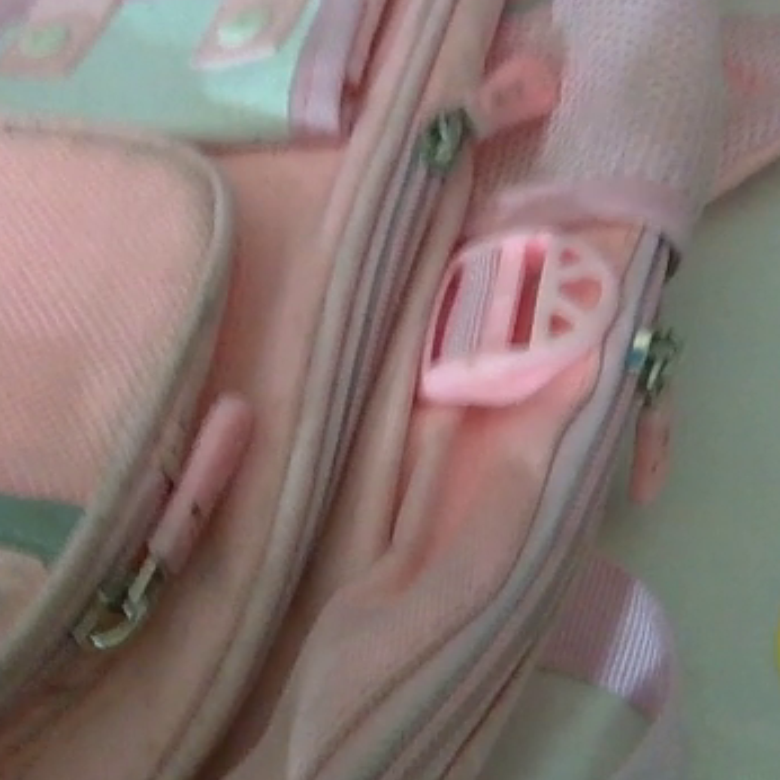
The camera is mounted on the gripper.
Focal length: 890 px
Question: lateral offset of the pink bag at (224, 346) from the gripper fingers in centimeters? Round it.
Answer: 2 left

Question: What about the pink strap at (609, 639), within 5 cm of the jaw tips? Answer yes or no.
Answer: no

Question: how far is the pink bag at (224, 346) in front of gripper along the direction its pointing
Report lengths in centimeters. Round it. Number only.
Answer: 8

